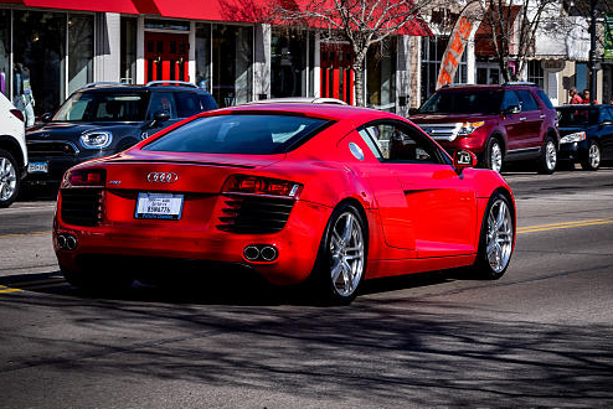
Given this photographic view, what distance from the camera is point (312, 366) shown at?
719cm

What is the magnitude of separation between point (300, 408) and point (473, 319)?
3.08 metres

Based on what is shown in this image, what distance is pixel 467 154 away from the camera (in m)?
10.9

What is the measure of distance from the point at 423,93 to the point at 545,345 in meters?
38.2

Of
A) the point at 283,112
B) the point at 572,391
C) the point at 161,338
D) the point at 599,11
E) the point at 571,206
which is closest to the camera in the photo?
the point at 572,391

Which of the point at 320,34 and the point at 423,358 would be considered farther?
the point at 320,34

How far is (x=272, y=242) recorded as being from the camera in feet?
28.5

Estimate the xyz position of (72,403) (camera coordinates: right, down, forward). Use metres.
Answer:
(-1.05, 0.89, 6.17)

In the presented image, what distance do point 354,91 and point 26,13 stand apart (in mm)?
10636

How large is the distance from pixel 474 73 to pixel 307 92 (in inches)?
450

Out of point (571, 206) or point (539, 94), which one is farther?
point (539, 94)

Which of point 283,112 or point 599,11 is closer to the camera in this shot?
point 283,112

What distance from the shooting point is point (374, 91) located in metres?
44.1

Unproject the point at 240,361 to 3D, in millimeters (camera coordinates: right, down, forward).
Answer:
(-352, 832, 7286)

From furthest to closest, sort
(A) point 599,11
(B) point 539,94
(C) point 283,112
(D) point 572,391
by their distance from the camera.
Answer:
(A) point 599,11 → (B) point 539,94 → (C) point 283,112 → (D) point 572,391

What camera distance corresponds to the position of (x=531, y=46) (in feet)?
157

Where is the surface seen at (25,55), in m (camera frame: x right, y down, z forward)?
(-6.29, -3.35, 30.70)

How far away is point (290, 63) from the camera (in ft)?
129

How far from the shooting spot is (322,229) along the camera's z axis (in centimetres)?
892

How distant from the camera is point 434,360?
747 cm

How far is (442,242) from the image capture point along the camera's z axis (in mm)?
10549

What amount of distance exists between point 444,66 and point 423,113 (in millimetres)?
11886

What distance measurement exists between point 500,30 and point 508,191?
30393mm
